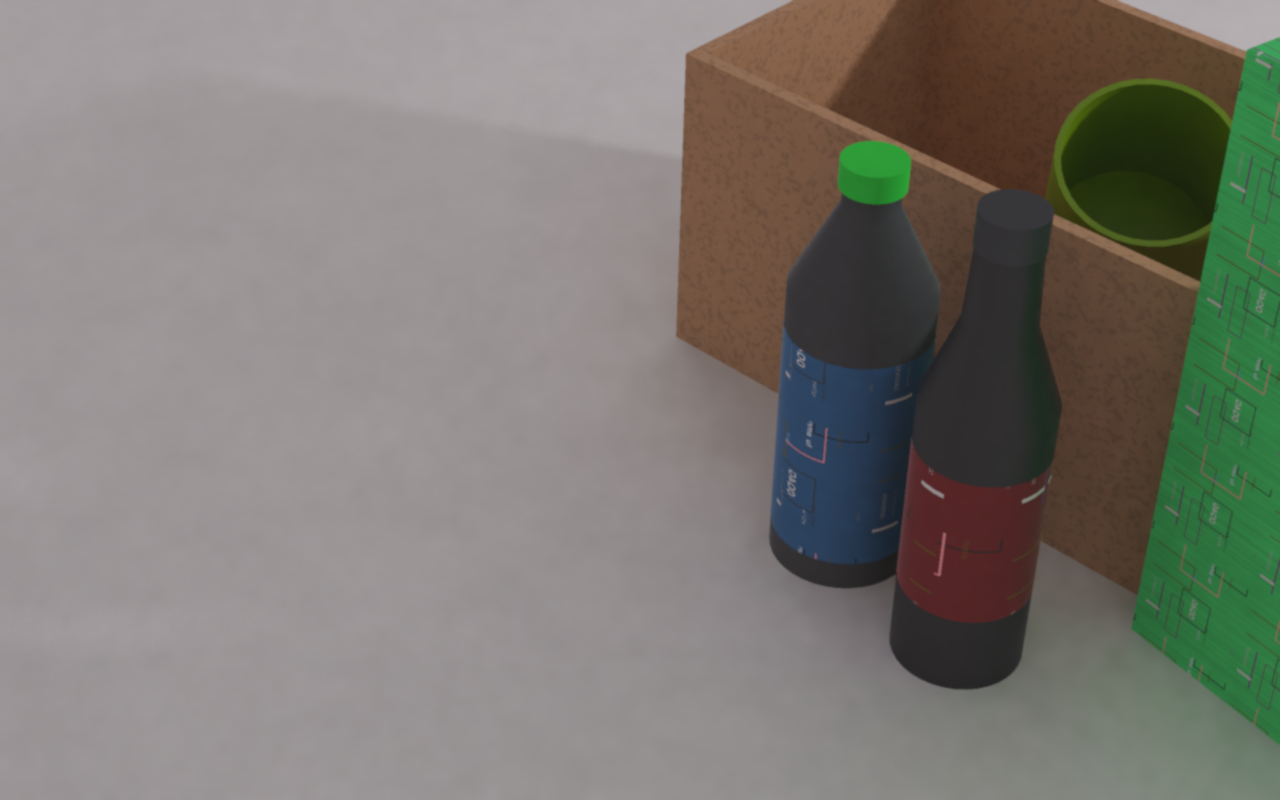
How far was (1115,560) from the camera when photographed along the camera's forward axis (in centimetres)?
106.3

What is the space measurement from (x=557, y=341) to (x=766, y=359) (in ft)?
0.38

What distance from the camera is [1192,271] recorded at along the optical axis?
1069mm

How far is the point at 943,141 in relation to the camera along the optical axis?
129.1cm

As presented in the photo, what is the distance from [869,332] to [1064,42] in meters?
0.30

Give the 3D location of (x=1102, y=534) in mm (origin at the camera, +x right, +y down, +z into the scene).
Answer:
(215, 62, 1062)

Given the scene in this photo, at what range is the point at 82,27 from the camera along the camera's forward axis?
1.49 meters

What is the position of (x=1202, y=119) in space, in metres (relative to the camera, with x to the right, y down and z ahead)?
(0.263, -0.131, 1.071)

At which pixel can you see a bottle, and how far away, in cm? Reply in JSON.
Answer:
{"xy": [980, 462], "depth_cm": 93.5}

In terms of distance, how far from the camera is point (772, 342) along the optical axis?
1.17m

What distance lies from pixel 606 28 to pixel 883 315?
579 millimetres

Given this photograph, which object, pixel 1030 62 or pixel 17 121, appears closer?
pixel 1030 62

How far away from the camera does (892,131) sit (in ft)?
4.20

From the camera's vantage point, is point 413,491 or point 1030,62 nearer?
point 413,491

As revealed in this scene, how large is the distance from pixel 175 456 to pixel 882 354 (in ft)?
1.21

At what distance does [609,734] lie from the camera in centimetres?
98.5

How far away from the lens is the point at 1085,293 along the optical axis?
1005mm

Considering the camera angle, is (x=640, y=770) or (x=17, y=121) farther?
(x=17, y=121)
